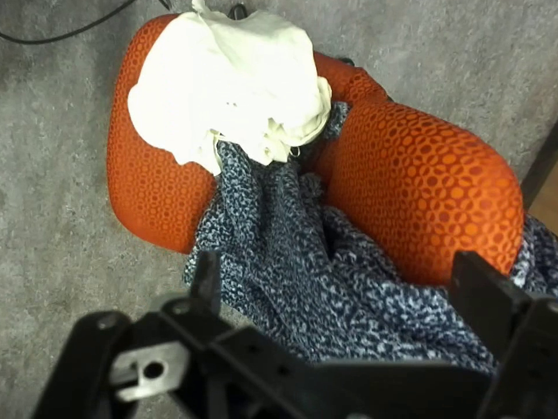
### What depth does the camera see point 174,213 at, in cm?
93.1

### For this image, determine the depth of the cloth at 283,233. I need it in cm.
67.7

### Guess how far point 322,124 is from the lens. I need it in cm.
81.0

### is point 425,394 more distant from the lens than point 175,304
No.

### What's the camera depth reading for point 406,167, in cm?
52.1

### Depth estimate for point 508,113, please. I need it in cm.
139.7

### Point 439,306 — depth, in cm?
45.0

